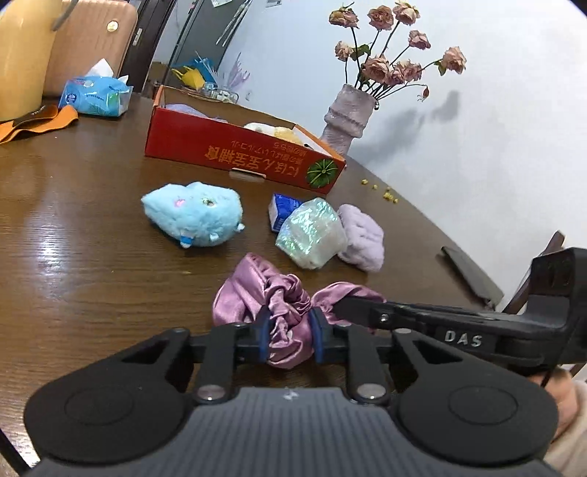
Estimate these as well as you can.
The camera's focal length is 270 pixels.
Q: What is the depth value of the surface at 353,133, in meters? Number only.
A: 0.798
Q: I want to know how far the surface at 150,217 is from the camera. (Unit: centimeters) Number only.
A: 21.2
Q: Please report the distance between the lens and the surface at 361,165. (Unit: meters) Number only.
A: 0.976
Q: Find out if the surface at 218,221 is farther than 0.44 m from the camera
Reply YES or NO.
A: NO
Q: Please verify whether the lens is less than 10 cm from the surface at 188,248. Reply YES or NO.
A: NO
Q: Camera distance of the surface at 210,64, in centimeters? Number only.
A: 227.7
